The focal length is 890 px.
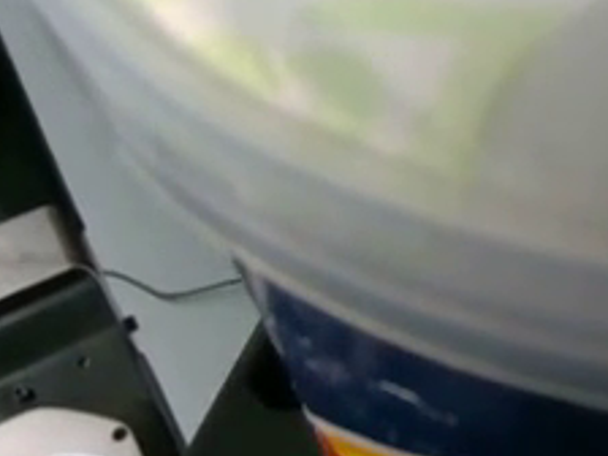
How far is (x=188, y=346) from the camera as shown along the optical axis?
1393 mm

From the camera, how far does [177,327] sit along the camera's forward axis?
141.5cm

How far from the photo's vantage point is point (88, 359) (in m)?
0.511

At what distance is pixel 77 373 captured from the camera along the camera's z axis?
19.92 inches

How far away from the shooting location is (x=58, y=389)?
0.503 metres
